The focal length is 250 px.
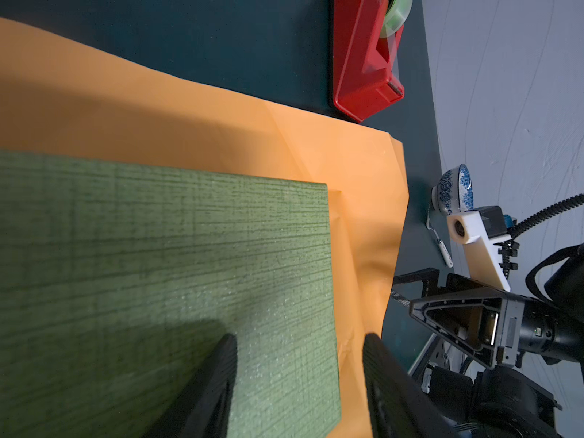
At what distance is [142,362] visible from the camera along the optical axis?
79mm

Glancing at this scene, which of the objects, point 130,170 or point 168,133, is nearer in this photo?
point 130,170

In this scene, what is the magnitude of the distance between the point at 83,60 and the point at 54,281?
12.3 centimetres

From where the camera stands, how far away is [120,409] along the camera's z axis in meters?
0.07

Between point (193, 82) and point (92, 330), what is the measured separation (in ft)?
0.50

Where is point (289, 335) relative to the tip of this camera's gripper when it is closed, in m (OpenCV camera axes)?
(-0.002, 0.004, 0.024)

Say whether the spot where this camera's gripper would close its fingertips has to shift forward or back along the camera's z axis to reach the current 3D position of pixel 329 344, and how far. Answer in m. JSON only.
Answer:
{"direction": "forward", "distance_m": 0.043}

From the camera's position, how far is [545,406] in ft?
0.99

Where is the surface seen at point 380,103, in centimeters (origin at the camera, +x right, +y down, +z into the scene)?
(9.7, -11.9, 26.3)

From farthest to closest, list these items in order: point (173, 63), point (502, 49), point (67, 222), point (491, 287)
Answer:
1. point (502, 49)
2. point (491, 287)
3. point (173, 63)
4. point (67, 222)

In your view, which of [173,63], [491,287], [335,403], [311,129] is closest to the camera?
[335,403]

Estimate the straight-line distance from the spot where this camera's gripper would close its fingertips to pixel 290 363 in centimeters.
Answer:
2.8

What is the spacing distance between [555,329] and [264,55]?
0.38 meters

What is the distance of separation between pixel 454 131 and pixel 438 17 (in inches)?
10.13

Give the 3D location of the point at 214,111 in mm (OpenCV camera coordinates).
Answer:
(-56, -73, 178)

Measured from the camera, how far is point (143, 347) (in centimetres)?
7.9

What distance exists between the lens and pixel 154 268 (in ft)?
0.27

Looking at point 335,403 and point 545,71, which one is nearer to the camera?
point 335,403

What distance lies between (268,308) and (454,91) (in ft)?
2.22

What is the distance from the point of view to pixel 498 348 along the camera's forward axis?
22.8 cm

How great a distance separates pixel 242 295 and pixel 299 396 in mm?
59

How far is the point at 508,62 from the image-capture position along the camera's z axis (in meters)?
0.49

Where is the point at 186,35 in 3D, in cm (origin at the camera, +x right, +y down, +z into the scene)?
(-7.3, -12.0, 16.9)

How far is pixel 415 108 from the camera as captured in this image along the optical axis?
0.47 metres

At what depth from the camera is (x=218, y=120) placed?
0.18 metres

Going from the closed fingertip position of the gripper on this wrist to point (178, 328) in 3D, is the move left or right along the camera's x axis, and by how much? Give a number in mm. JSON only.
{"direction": "left", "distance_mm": 40}
